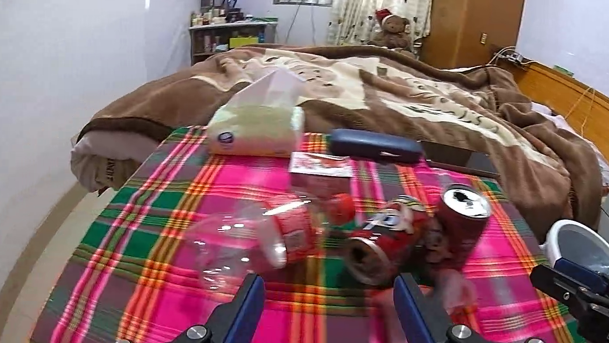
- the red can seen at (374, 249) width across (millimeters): 47
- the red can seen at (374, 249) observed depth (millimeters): 206
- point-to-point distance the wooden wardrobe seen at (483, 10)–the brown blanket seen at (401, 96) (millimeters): 1434
